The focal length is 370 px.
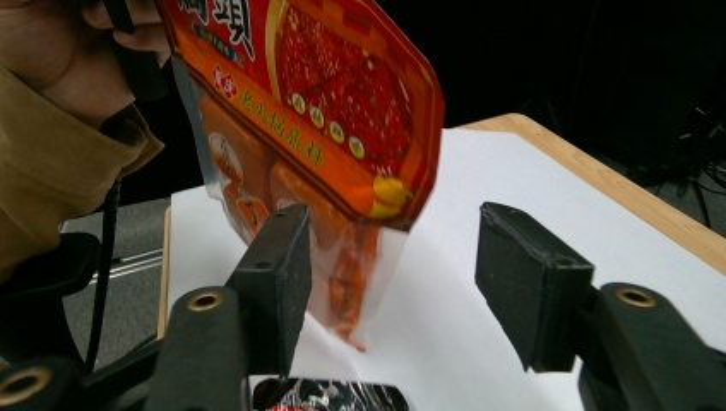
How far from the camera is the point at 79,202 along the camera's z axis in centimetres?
31.4

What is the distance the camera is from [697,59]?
3.909 ft

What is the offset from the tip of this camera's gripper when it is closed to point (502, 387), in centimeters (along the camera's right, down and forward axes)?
(9.9, 13.4, 17.3)

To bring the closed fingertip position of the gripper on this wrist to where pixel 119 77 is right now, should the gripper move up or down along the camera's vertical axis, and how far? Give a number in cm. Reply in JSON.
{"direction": "up", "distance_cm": 9.8}

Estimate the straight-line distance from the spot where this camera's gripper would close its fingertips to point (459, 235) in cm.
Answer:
31.6

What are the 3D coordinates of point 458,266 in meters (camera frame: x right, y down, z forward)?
(0.098, 0.062, 0.380)

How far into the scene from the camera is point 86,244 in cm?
41.9

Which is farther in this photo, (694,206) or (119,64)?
(694,206)

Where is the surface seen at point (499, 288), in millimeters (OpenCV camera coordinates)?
(33, 20, 91)

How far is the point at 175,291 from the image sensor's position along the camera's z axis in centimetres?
37.6

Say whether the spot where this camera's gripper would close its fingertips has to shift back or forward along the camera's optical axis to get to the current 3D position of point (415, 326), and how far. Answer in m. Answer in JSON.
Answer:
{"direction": "forward", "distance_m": 0.219}

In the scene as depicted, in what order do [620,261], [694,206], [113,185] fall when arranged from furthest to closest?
[694,206]
[620,261]
[113,185]

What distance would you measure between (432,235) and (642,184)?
1.483 meters

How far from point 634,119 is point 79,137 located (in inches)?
66.24

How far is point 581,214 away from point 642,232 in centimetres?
6.1

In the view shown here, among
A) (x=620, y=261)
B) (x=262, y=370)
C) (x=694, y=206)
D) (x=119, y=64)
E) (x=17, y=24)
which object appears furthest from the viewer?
(x=694, y=206)

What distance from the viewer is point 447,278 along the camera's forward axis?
1.212 feet

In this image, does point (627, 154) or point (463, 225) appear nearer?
point (463, 225)

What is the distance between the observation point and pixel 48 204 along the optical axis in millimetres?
303

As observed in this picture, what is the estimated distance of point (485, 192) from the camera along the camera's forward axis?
0.465 metres

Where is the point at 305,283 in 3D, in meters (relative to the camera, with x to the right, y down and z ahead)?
(-0.015, 0.020, 0.097)

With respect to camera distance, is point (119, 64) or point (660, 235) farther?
point (660, 235)

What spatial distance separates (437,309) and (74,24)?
1.135 feet

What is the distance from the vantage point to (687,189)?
56.72 inches

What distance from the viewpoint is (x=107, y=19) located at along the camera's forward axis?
22.4cm

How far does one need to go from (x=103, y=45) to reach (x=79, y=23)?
0.059 feet

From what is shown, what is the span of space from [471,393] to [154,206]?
1582 millimetres
